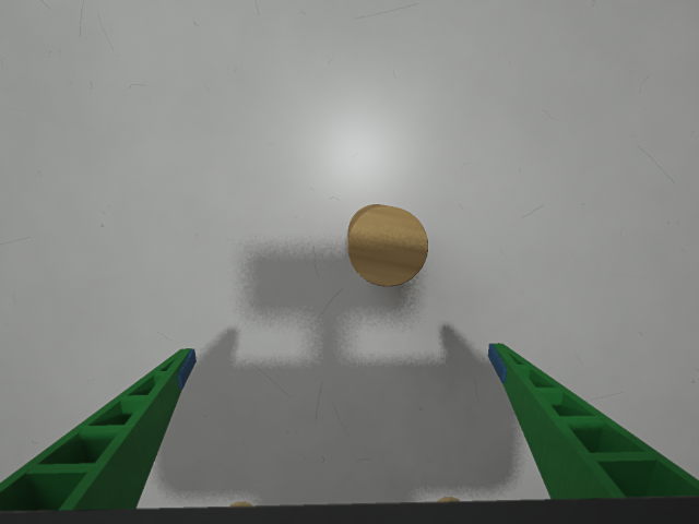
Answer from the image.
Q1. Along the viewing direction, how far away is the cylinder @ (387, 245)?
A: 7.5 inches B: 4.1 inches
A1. A: 7.5 inches

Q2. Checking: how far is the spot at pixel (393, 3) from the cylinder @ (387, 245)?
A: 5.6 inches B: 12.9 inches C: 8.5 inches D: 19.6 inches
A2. A: 5.6 inches

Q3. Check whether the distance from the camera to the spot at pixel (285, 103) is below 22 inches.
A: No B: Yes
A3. B: Yes

